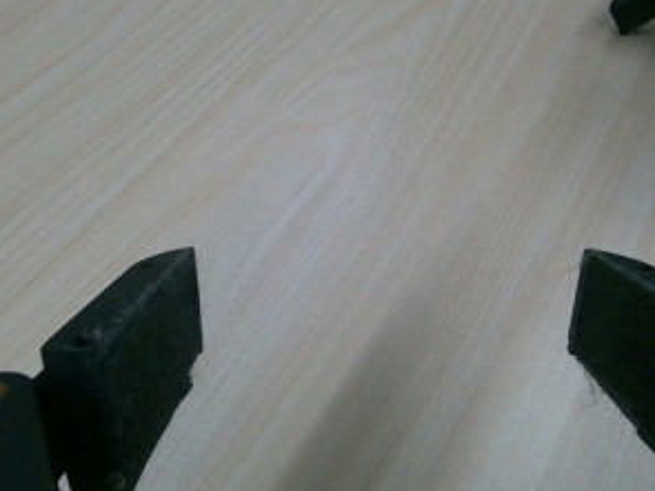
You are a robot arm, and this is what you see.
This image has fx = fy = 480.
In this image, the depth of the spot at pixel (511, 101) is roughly 22 centimetres.
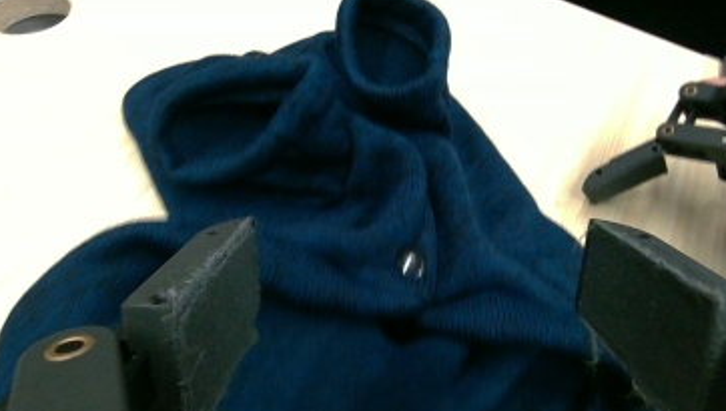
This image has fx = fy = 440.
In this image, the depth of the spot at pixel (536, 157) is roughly 26 centimetres.
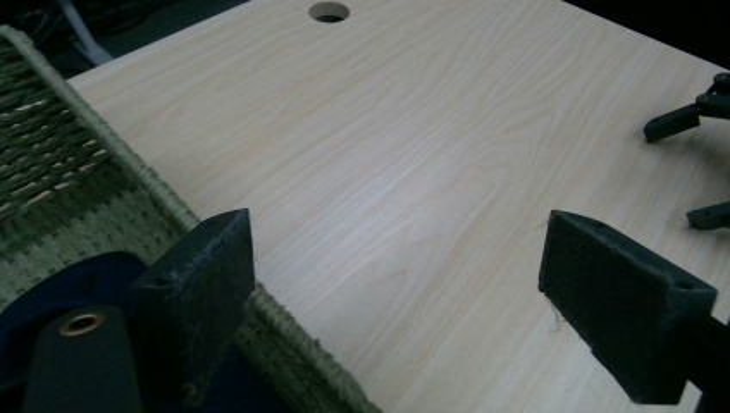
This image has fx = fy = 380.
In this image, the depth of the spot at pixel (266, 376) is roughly 21 centimetres.
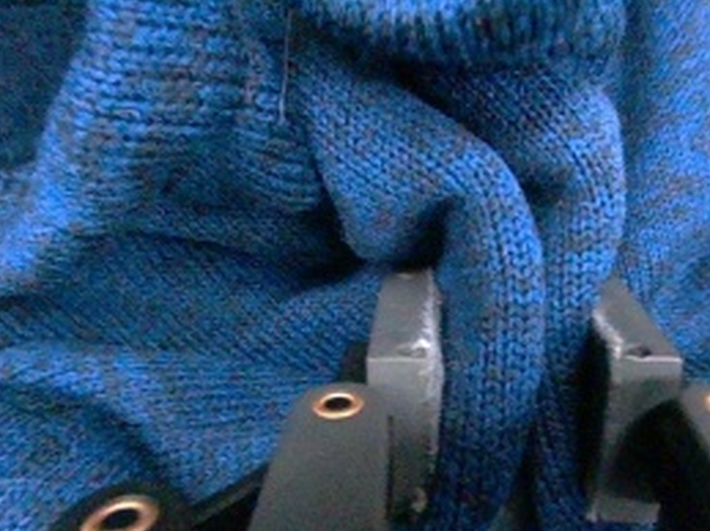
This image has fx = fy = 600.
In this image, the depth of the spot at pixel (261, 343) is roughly 10 centimetres.
